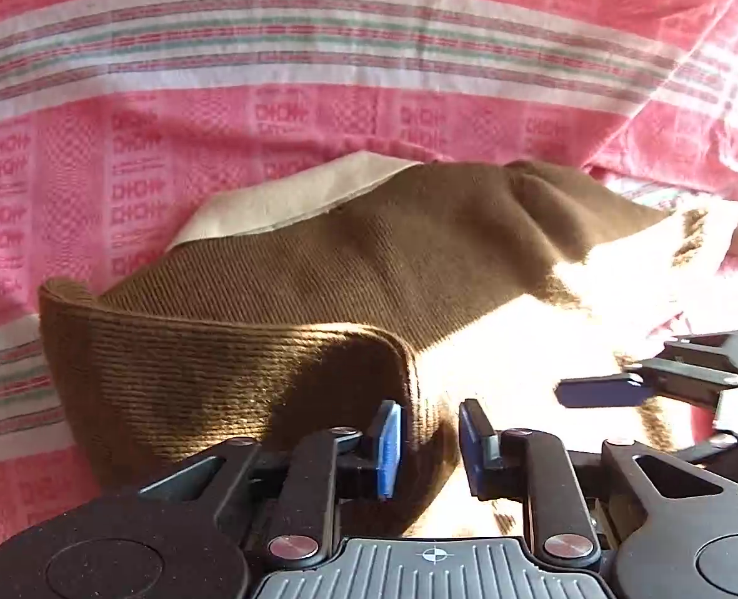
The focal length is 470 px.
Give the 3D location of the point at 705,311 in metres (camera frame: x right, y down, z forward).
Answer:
(0.304, 0.011, 0.345)

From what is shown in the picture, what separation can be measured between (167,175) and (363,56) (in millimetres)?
161

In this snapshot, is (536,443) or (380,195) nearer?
(536,443)

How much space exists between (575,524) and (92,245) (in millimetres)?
303

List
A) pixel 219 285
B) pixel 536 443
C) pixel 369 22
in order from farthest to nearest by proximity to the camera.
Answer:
1. pixel 369 22
2. pixel 219 285
3. pixel 536 443

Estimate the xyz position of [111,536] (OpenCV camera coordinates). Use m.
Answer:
(-0.043, 0.038, 0.060)

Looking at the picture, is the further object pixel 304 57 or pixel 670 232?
pixel 670 232

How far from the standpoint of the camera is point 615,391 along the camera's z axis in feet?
0.683

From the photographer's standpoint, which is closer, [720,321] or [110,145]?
[110,145]

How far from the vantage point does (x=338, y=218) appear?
290 millimetres

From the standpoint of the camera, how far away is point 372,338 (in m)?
0.156

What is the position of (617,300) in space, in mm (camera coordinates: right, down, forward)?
(186, 1, 318)

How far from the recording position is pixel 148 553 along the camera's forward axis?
0.058 m

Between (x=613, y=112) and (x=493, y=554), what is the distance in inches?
15.67

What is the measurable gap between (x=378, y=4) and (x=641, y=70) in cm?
23.4

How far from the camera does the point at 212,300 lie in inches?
9.83

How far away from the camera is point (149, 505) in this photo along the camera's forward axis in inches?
2.75

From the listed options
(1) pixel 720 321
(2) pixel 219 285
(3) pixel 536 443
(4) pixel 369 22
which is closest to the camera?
(3) pixel 536 443

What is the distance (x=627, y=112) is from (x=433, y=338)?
0.895 feet

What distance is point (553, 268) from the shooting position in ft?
0.983

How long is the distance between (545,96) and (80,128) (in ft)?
1.188

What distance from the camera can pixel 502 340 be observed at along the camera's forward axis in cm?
28.1

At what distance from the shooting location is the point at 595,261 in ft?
1.058
